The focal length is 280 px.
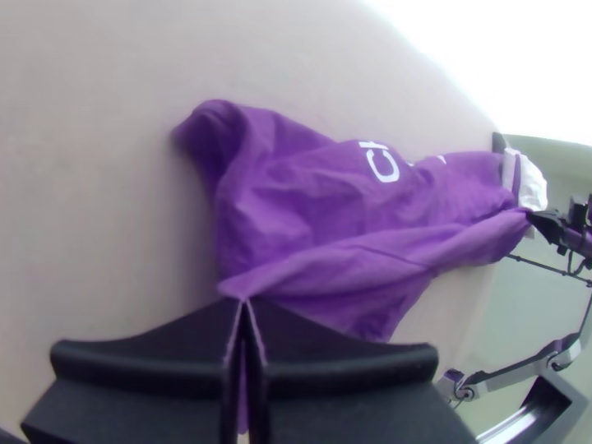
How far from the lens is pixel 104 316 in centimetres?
13.4

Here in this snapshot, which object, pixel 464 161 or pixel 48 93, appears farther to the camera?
pixel 464 161

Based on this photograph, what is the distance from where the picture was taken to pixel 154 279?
0.15m

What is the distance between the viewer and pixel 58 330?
116 mm

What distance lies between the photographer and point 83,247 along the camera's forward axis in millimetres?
122

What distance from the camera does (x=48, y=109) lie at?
0.317ft

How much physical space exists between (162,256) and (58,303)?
2.84 inches

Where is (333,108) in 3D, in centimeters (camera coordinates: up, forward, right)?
(8.9, 21.0, 3.2)

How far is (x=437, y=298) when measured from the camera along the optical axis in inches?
16.40

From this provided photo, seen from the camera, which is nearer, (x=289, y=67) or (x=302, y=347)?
(x=302, y=347)

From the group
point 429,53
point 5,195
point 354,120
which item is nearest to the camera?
point 5,195

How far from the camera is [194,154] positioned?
0.15 meters

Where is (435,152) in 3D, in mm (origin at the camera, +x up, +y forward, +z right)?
(87, 325, 182)

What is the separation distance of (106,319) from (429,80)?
412 millimetres

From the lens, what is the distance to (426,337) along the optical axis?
0.43 m

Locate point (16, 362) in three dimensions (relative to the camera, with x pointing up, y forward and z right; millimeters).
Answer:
(-93, 96, -173)

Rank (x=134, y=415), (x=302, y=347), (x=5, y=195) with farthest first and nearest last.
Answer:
(x=5, y=195) → (x=302, y=347) → (x=134, y=415)

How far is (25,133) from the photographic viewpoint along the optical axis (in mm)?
91

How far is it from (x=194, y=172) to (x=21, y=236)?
0.11m

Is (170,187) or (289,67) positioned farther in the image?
(289,67)

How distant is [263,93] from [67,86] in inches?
4.79

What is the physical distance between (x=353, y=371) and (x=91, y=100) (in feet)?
0.53

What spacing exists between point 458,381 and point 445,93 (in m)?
0.70
